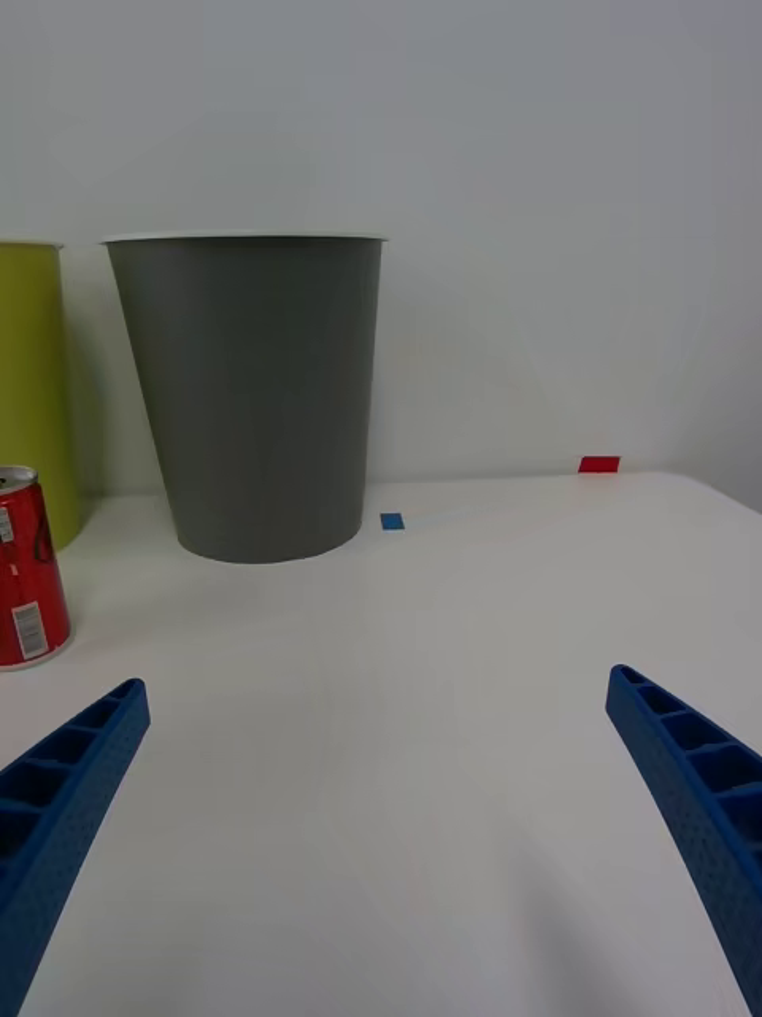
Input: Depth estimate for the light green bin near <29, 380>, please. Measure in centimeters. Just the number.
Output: 44.0
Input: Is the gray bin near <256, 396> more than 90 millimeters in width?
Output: Yes
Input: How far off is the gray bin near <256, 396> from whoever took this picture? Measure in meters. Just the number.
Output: 0.416
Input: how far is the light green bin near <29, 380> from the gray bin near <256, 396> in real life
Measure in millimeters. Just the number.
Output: 170
